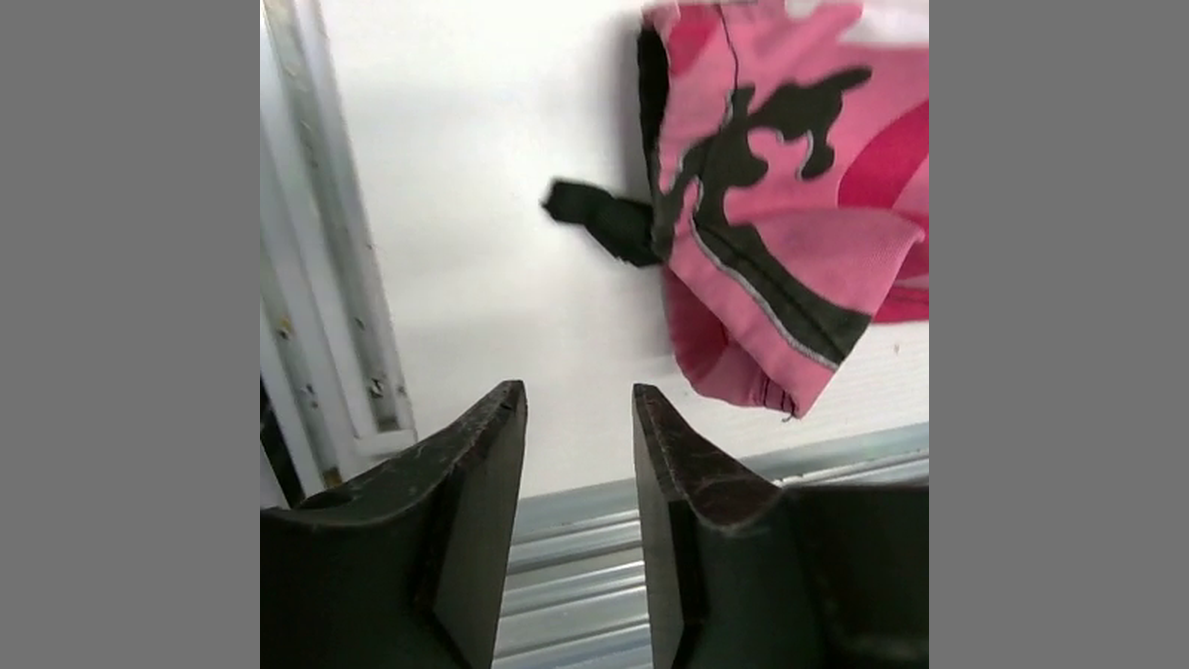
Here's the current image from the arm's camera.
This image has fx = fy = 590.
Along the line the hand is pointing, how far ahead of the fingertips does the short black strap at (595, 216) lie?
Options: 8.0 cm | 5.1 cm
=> 8.0 cm
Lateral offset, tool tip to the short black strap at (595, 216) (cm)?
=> right: 0.4 cm
